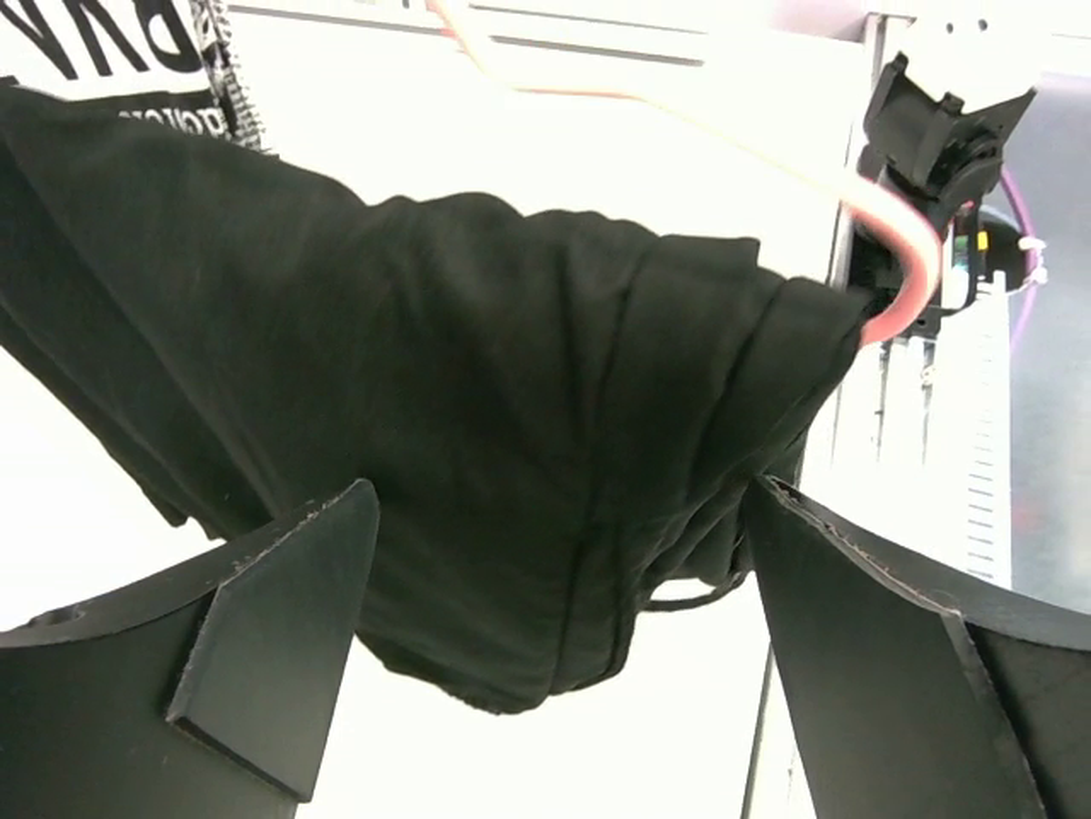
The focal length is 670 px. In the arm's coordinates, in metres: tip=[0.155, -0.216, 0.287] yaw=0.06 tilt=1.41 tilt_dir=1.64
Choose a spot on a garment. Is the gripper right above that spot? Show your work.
Garment: pixel (558, 391)
Spot straight below the gripper: (558, 496)
Error right in the image ≈ 0.002 m
Error up in the image ≈ 0.010 m
Image right, in the arm's axes = (cos(yaw), sin(yaw)) = (cos(0.06), sin(0.06)) = (0.998, 0.060)
Image up, in the arm's axes = (-sin(yaw), cos(yaw)) = (-0.060, 0.998)
Move = error right × image right + error up × image up = 0.002 × (0.998, 0.060) + 0.010 × (-0.060, 0.998) = (0.001, 0.010) m
Goal = tip + move = (0.155, -0.216) + (0.001, 0.010) = (0.156, -0.206) m
Length of the move = √(0.001² + 0.010²) = 0.010 m
Lined up (within 0.02 m)? 0.010 < 0.02, so yes
